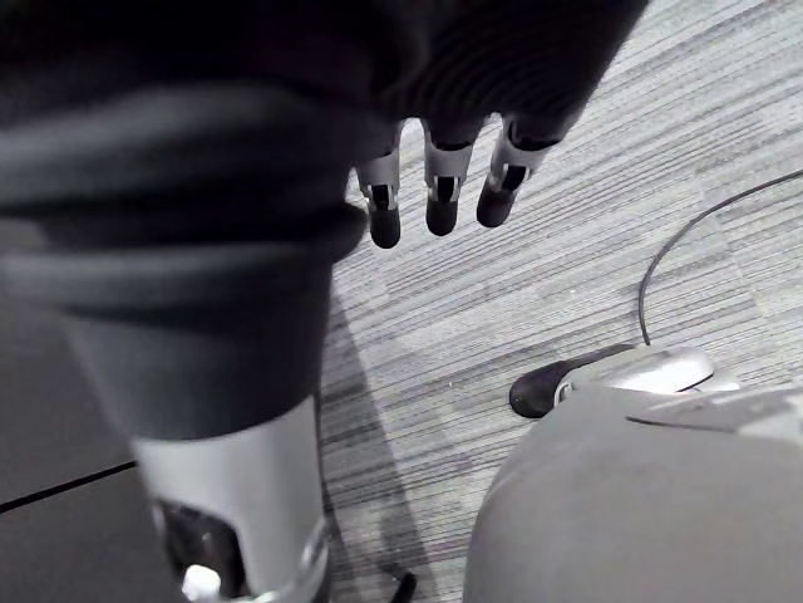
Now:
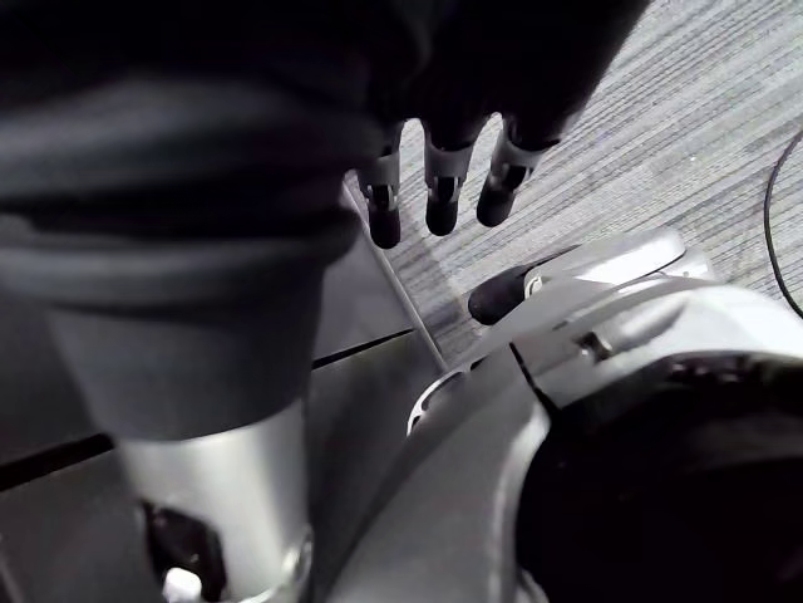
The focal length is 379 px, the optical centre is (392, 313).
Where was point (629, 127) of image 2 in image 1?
[524, 252]
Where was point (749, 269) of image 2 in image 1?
hidden
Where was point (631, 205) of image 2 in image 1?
[517, 320]
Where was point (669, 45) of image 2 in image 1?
[567, 188]
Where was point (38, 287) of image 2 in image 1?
on the gripper
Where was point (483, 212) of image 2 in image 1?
on the gripper
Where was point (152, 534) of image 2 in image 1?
on the gripper
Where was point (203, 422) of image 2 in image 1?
on the gripper
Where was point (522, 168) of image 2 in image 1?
on the gripper
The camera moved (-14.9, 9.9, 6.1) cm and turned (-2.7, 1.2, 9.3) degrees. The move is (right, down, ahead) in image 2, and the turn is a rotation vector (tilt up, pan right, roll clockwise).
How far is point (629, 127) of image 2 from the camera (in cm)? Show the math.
Same point in image 1: (524, 252)
Lens distortion: small
With the camera's turn undone = (524, 252) rotated by (2.7, -1.2, -9.3) degrees = (503, 214)
Disparity in x = 503 - 629 = -126 px
Pixels from centre = 503 - 392 = 111 px
Depth = (focal length * move right - pixels from centre * move ahead) / disparity = (379 * (-14.9) - 111 * 6.1) / (-126) = (-5647.1 - 677.1) / (-126) = -6324.2 / (-126) = 50.2 cm
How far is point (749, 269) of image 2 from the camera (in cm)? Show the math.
Same point in image 1: hidden, so can't triangulate
Depth ≈ 47.2 cm
